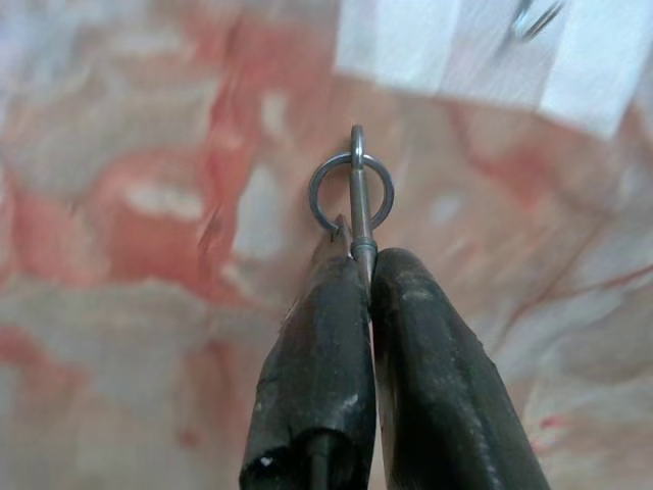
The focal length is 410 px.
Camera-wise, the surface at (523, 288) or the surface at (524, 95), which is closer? the surface at (524, 95)
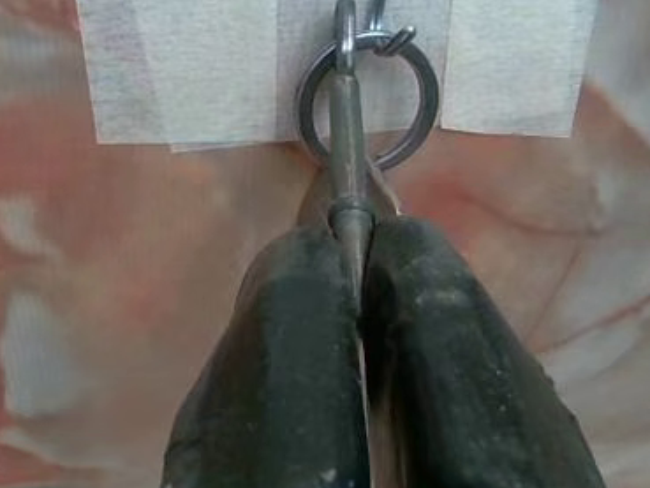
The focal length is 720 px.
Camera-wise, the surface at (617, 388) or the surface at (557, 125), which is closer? the surface at (557, 125)
